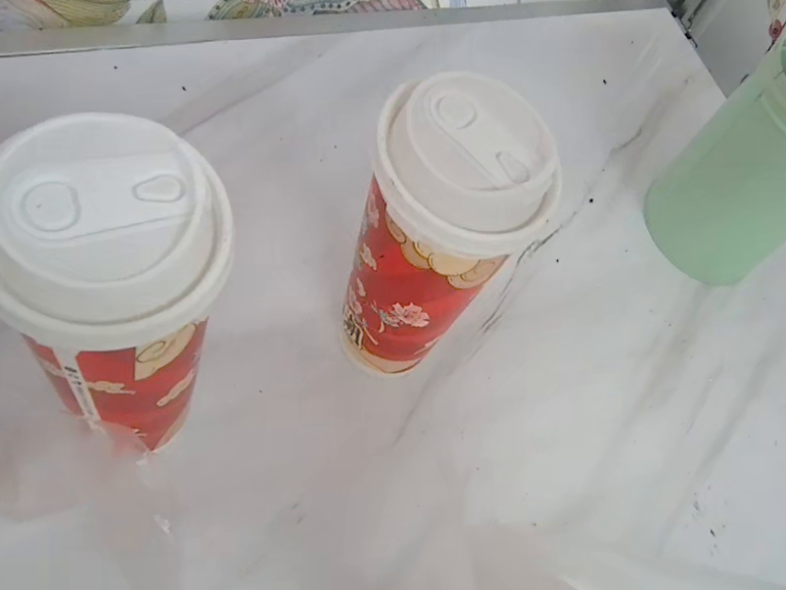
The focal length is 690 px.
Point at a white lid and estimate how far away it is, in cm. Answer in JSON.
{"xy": [466, 151], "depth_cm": 29.3}
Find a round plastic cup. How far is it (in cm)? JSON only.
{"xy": [92, 207], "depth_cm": 23.3}
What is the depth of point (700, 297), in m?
0.549
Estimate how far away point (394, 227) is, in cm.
30.3
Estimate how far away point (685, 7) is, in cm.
73.4
